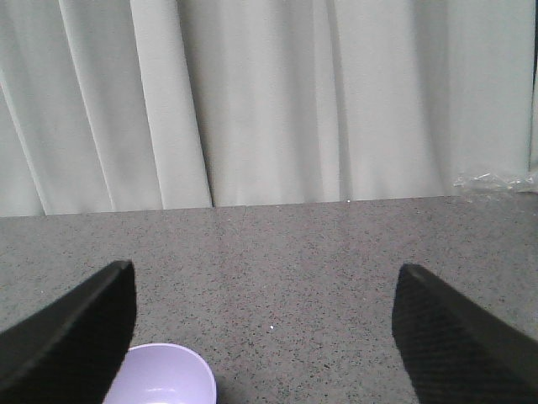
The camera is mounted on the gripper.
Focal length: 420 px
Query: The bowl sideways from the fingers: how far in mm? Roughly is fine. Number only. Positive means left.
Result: 97
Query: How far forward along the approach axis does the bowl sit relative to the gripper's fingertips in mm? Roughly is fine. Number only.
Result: 210
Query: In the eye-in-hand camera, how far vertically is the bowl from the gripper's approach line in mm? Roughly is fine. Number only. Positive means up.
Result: -236
